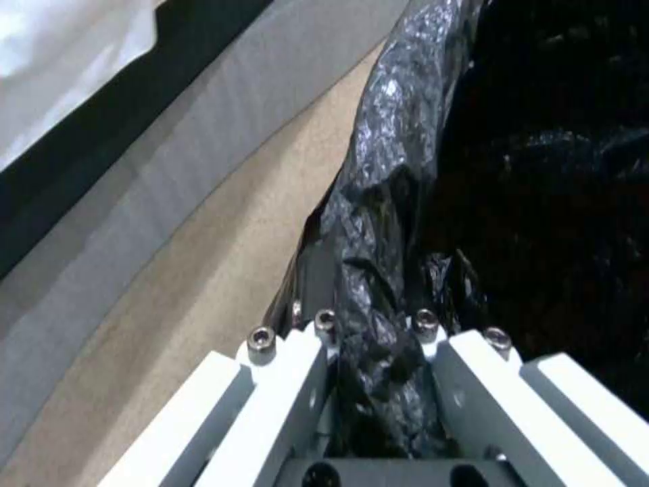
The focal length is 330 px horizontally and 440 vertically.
[INFO] camera depth of the spot at x=221, y=198: 589 mm
[INFO] the spot at x=49, y=333 observed depth: 411 mm
[INFO] the spot at x=289, y=128 depth from viewpoint: 667 mm
